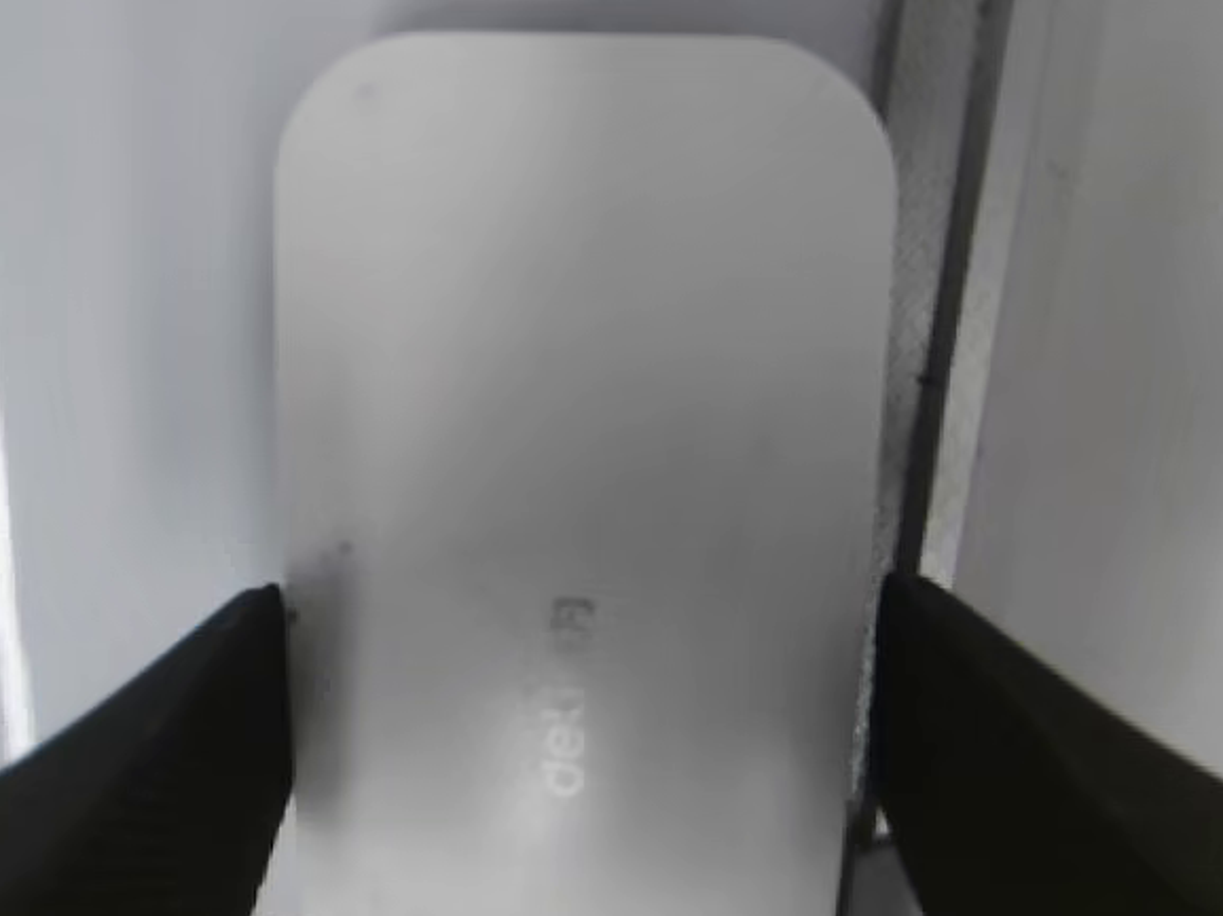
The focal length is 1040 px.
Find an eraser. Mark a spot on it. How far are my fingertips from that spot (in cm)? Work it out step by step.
Where the fingertips would meet: pixel (578, 651), depth ≈ 12.1 cm
Eraser: pixel (585, 430), depth ≈ 10.9 cm
Forward = object depth - fingertip depth = 10.9 - 12.1 = -1.2 cm
Right of the fingertips ≈ 0.1 cm
Down from the fingertips ≈ -2.6 cm
Total distance = √(forward² + right² + down²) = √((-1.2)² + 0.1² + (-2.6)²) = 2.9 cm
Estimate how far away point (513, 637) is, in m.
0.11
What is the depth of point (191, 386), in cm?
14.7
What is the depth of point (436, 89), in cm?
10.5
